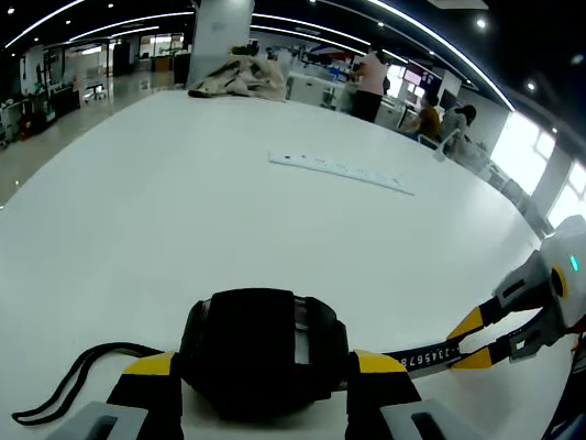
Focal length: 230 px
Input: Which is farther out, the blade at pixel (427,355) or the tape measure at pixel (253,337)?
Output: My answer is the blade.
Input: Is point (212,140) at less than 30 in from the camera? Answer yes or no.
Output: yes
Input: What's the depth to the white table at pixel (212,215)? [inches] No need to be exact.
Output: The depth is 10 in.
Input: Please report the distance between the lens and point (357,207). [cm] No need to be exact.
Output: It's 33 cm away.
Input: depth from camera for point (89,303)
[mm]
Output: It's about 129 mm away.
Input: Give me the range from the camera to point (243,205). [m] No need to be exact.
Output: About 0.27 m.
